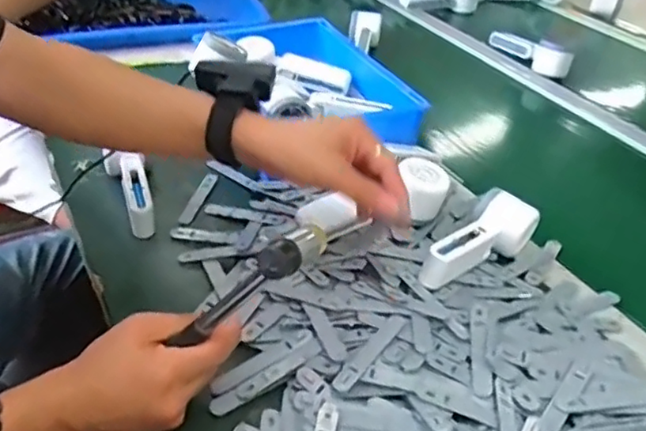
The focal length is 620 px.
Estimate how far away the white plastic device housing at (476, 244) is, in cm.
60.3
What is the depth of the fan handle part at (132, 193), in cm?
67.1
